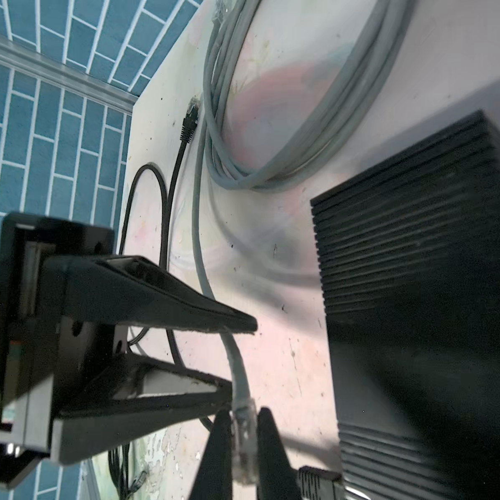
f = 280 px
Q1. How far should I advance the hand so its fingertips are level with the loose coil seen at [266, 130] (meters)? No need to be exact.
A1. ~0.17 m.

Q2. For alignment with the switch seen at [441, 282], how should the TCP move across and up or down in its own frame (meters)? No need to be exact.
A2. Right: 0.06 m; up: 0.04 m.

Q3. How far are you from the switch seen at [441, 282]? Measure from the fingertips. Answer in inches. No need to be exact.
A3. ~3 in.

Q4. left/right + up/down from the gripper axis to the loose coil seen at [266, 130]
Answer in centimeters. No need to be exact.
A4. Right: 2 cm; up: 7 cm.

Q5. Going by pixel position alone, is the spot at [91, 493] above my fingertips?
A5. No.

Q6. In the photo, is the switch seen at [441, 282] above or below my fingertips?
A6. Above.

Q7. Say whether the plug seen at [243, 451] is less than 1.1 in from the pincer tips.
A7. Yes.

